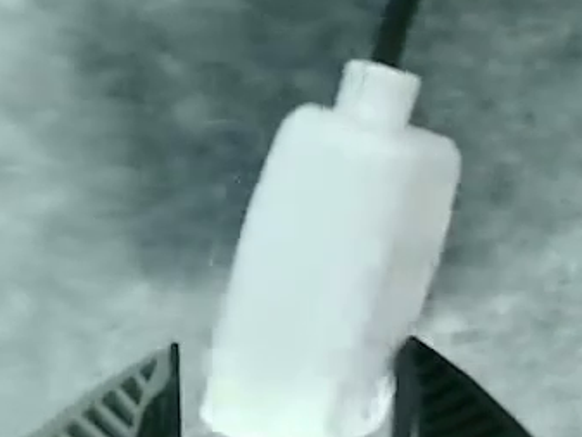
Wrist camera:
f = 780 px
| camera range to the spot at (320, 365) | 11.9 cm |
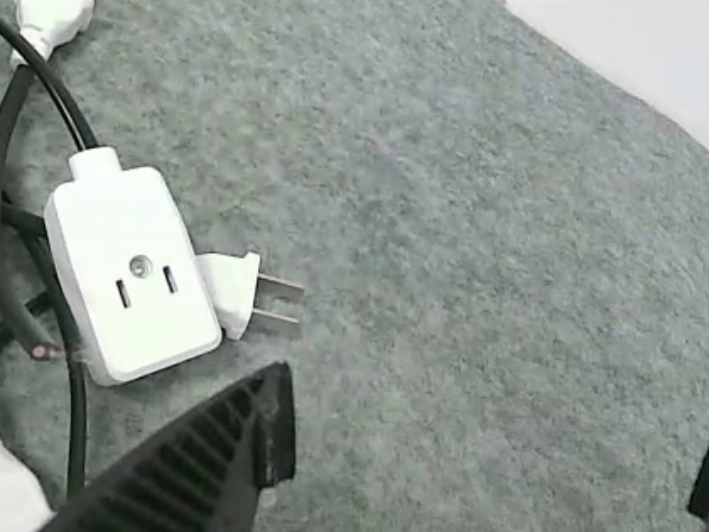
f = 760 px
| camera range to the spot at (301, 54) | 31.8 cm |
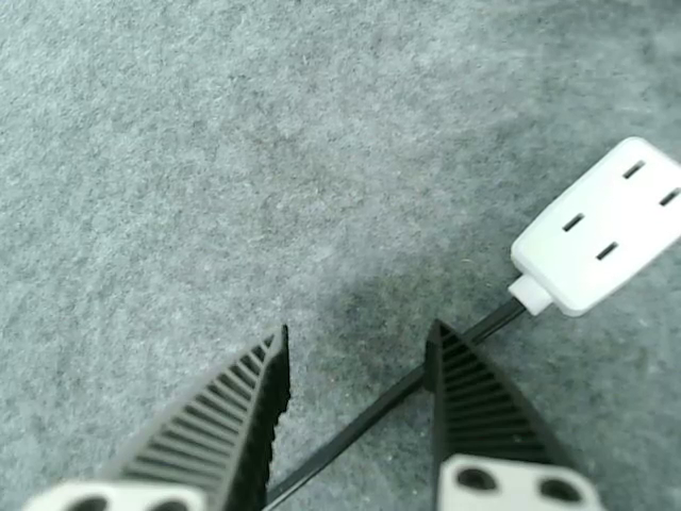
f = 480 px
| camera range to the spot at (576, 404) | 14.1 cm |
